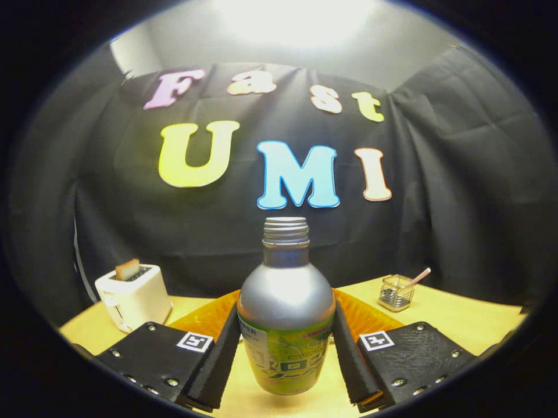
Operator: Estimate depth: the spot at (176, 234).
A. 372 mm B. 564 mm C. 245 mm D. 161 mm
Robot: B.
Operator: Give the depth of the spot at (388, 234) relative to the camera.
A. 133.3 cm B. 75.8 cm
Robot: B.
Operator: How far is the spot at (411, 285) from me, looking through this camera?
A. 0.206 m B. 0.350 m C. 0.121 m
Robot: B.
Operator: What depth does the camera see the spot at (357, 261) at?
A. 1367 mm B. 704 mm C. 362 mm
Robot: B.
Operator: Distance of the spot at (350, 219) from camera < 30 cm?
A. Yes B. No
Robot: B.
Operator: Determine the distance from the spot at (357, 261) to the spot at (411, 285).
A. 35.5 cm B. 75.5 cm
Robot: A.
